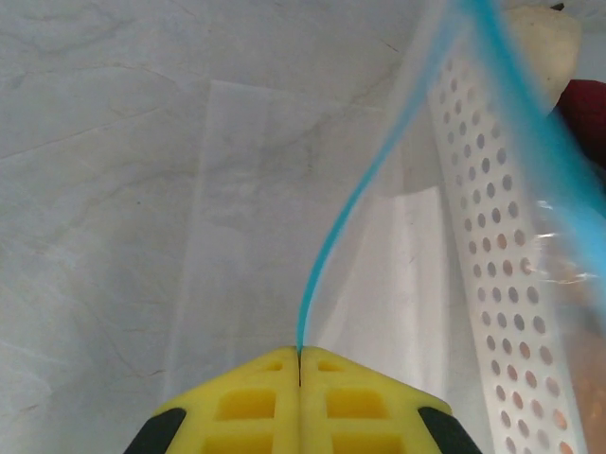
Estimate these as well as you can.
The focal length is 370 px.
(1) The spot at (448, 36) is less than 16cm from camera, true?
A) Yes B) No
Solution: B
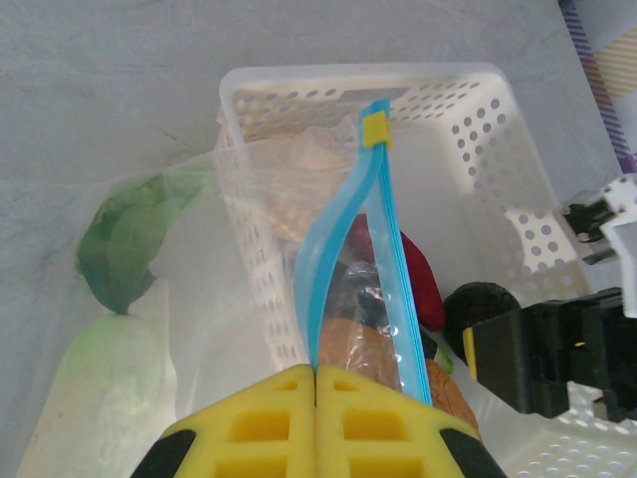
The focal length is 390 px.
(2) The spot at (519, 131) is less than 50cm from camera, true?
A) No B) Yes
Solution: B
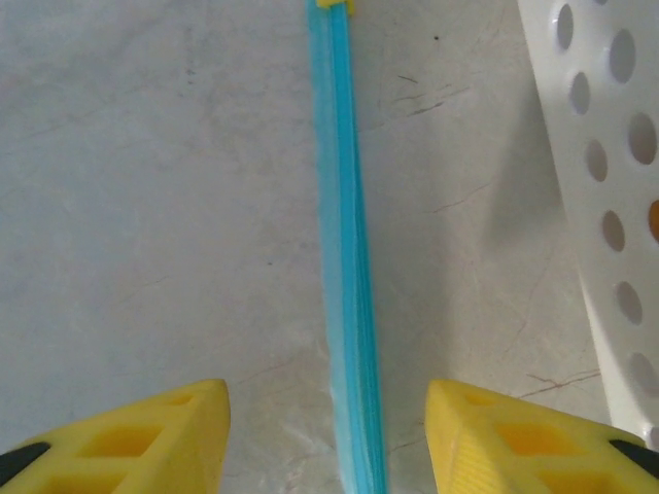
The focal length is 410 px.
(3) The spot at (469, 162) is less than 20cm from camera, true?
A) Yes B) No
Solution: A
